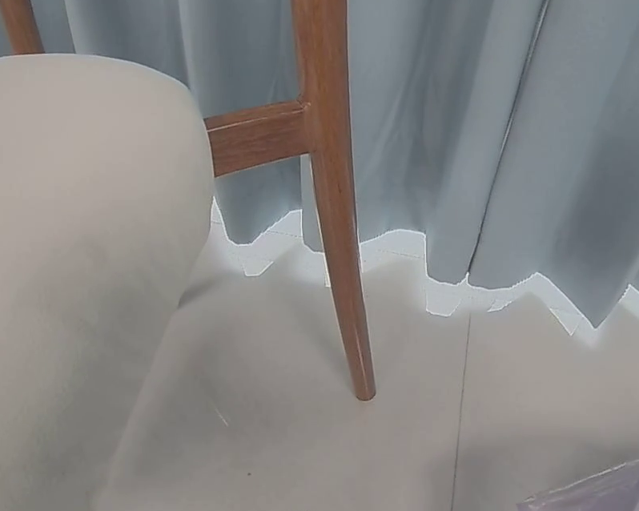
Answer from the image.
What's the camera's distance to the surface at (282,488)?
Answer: Depth: 46.5cm.
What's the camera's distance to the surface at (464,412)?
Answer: Depth: 49.3cm.
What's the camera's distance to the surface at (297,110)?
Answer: Depth: 24.0cm.
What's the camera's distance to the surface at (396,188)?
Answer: Depth: 62.4cm.
